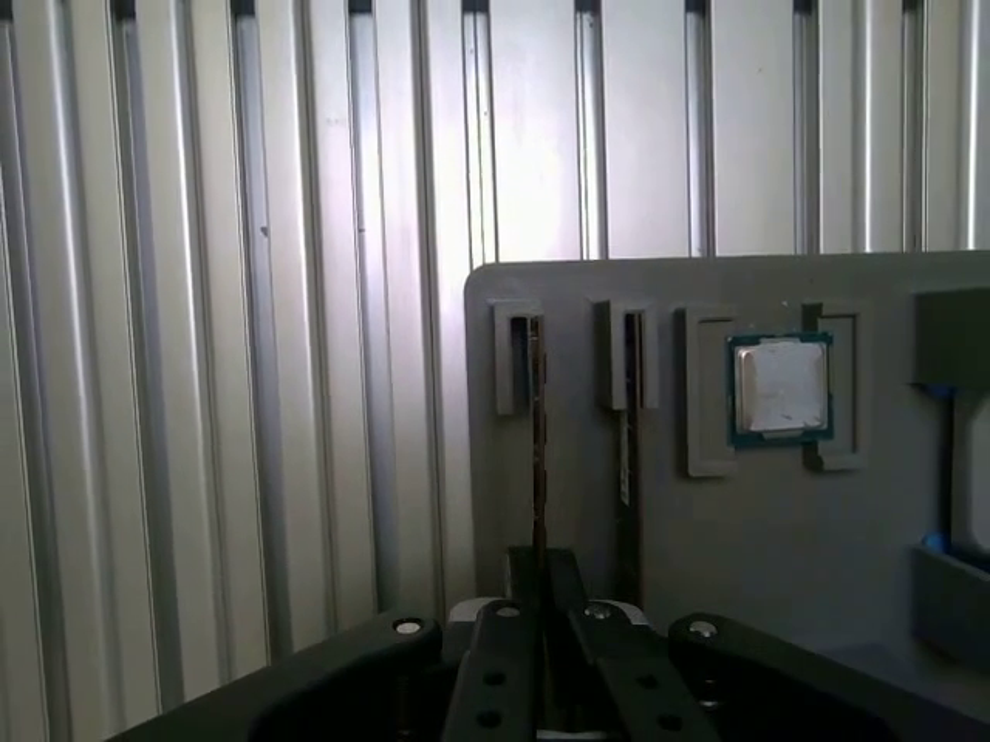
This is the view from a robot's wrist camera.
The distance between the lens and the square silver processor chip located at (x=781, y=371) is 201 mm.
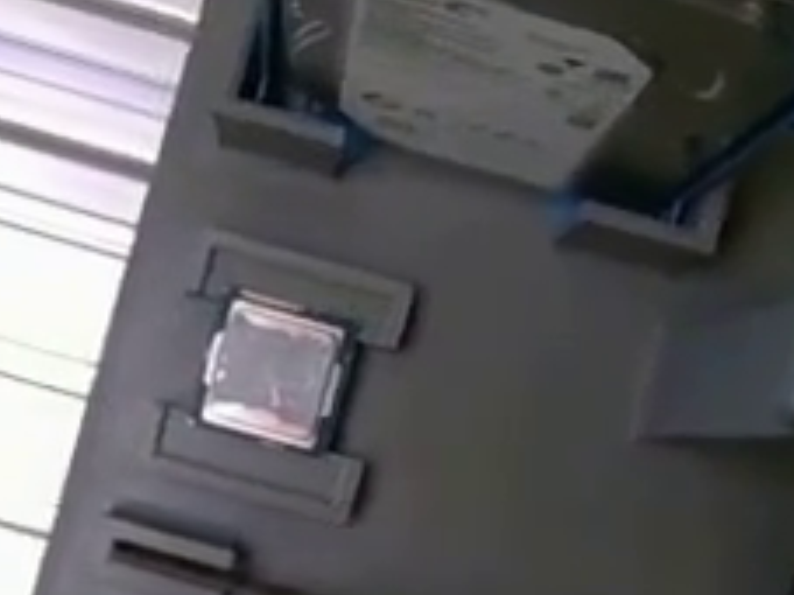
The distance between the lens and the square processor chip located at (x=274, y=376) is 355 mm.
